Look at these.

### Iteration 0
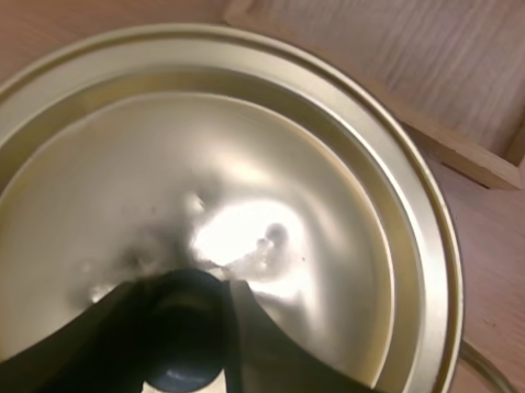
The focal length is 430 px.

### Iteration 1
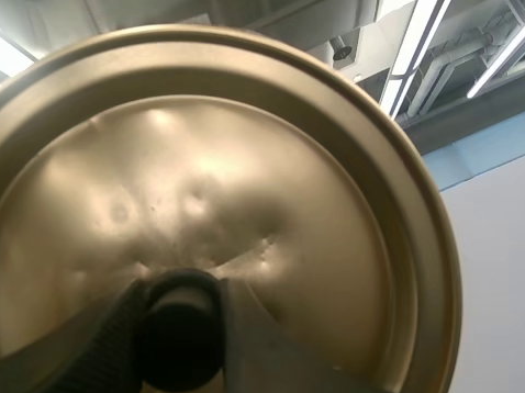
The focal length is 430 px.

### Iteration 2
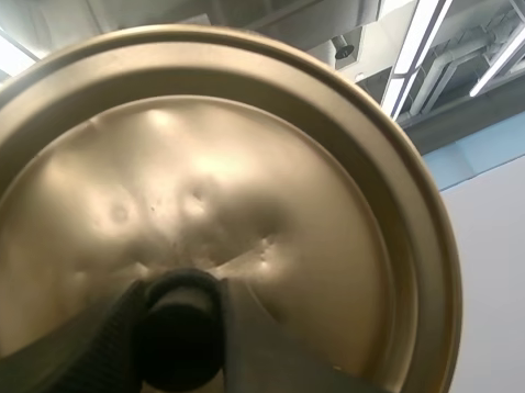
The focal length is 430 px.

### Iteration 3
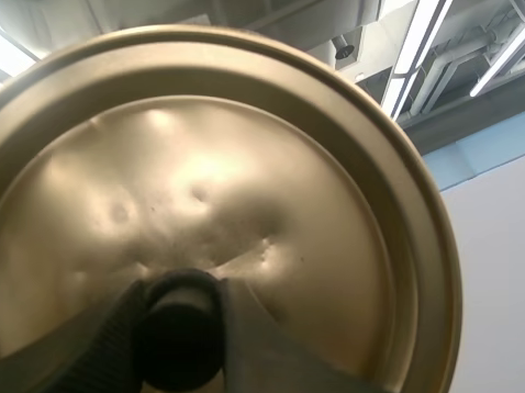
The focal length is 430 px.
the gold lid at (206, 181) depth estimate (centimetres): 13.7
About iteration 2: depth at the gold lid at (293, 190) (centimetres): 13.8
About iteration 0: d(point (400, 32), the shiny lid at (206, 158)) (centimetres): 12.8
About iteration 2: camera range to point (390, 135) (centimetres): 13.3
